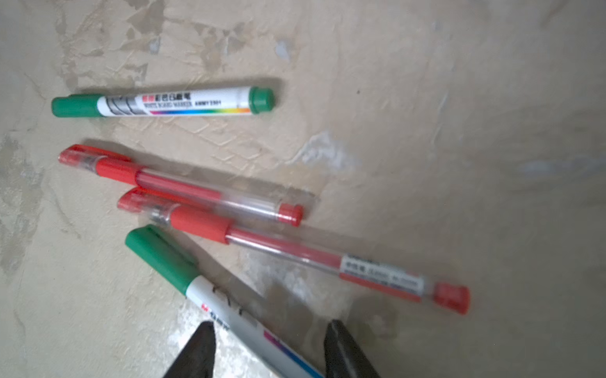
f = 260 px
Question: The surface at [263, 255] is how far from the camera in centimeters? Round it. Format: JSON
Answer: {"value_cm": 11}

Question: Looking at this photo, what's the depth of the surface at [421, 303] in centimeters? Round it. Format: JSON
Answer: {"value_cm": 9}

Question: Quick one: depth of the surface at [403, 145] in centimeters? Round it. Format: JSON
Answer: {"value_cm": 10}

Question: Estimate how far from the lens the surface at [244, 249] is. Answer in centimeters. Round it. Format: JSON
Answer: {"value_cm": 11}

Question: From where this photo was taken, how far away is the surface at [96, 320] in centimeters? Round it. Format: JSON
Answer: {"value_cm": 14}

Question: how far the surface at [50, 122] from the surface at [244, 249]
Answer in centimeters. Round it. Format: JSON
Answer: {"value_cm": 16}

